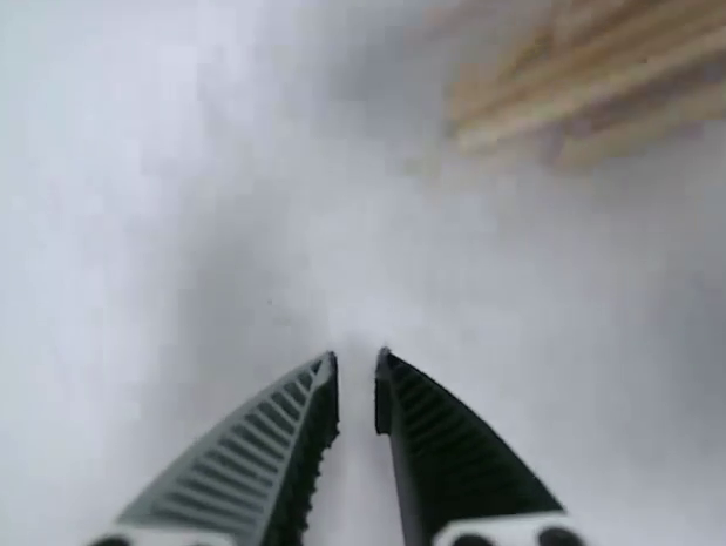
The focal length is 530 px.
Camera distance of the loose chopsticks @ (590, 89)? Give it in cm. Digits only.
12.0
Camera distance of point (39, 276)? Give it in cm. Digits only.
18.5
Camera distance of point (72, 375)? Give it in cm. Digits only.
17.6
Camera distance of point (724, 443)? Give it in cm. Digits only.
10.7
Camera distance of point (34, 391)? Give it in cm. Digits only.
18.2
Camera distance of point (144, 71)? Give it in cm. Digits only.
17.1
